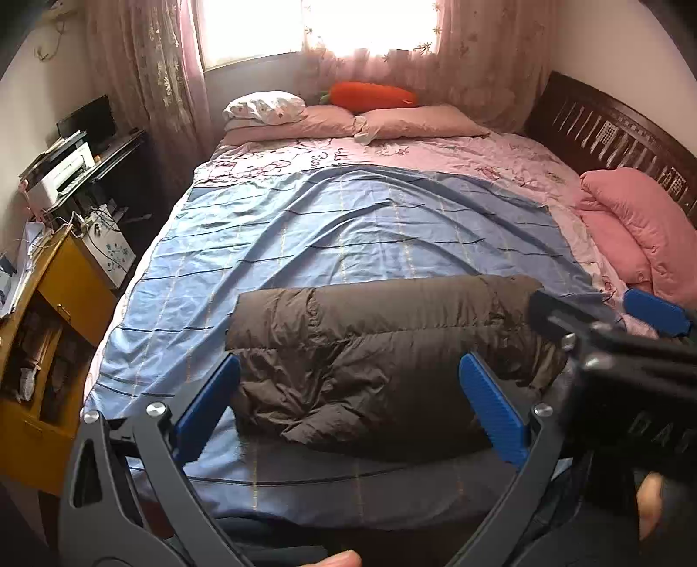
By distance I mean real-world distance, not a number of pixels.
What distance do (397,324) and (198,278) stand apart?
19.78 inches

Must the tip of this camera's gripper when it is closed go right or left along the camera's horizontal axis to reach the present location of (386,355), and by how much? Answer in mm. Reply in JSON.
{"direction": "right", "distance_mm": 47}

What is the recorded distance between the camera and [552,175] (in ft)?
3.138

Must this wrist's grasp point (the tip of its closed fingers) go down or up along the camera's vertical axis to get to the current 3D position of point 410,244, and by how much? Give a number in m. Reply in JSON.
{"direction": "up", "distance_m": 0.128}

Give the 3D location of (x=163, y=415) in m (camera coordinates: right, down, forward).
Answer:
(-0.065, 0.046, 0.067)

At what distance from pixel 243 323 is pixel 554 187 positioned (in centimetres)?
127.7

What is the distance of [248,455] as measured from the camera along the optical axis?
33.5 centimetres

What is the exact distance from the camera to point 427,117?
3.753 ft

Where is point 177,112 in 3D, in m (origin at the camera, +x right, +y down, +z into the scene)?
(-1.058, -1.036, 1.134)

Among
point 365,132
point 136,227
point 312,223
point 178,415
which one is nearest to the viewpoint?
point 178,415

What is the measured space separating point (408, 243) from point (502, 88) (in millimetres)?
1550

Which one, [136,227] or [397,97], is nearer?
[397,97]

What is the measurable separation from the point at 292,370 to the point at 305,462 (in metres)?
0.151

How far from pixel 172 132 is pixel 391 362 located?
1.811m

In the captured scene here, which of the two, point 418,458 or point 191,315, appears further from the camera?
point 191,315

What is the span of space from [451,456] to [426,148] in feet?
3.832

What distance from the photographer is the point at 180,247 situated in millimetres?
673

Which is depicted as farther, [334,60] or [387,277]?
[334,60]

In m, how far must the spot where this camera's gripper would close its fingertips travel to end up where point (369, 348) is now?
0.221

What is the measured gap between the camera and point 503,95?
4.030 ft

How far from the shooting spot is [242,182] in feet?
2.928

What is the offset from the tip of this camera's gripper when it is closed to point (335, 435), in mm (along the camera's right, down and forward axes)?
(-19, 158, 164)

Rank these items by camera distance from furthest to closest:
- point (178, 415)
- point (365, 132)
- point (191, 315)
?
1. point (365, 132)
2. point (191, 315)
3. point (178, 415)

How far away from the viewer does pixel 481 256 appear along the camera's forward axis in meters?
0.617

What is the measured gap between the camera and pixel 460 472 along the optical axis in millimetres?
311

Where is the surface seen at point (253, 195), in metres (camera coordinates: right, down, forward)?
(-0.326, -0.292, 0.824)

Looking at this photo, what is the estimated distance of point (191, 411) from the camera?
7.7cm
